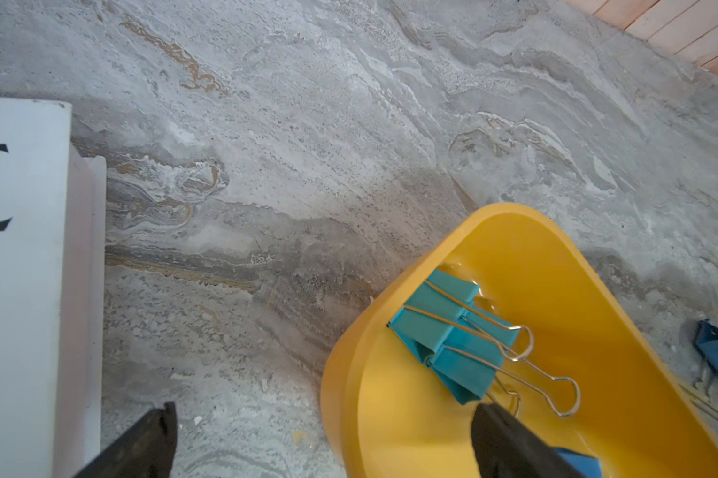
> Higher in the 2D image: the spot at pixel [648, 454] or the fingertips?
the fingertips
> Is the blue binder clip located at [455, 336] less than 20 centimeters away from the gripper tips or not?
yes
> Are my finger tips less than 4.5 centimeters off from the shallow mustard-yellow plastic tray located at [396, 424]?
no
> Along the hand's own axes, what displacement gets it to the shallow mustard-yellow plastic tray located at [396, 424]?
right by 3.8 centimeters, down by 7.9 centimeters and forward by 4.9 centimeters
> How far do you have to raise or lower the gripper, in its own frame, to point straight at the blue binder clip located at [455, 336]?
down by 4.2 centimeters
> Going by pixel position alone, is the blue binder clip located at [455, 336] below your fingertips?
no
